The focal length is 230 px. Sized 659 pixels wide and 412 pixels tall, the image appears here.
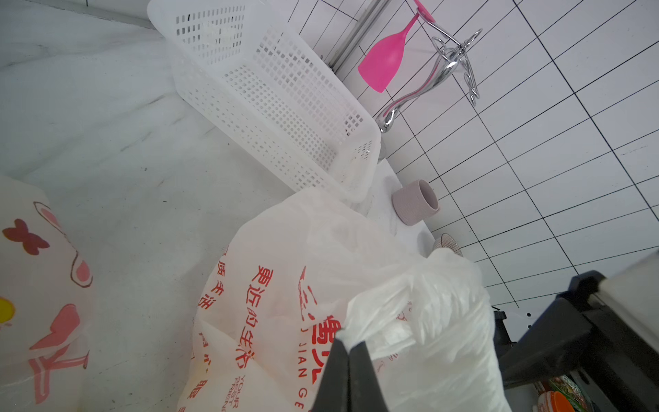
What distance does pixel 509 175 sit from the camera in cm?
61.0

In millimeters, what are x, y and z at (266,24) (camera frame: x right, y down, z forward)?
(-143, -328, 443)

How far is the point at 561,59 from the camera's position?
0.498 metres

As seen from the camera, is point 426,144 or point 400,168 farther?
point 400,168

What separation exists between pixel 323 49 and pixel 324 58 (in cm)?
3.3

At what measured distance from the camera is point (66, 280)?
5.89 inches

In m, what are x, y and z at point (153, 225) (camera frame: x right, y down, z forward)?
(-0.209, 0.020, 0.257)

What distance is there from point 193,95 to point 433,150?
61.3 cm

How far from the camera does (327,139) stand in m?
0.548

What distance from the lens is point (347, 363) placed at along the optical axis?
7.4 cm

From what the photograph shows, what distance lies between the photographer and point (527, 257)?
2.106 ft

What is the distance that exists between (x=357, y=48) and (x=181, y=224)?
699mm

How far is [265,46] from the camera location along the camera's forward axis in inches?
18.21

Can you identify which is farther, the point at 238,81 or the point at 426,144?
the point at 426,144

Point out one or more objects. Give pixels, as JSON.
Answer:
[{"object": "bunched bag handle", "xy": [384, 320]}]

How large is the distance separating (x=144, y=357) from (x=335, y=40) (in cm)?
77.7

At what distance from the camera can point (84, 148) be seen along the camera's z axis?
9.65 inches

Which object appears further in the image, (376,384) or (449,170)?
(449,170)
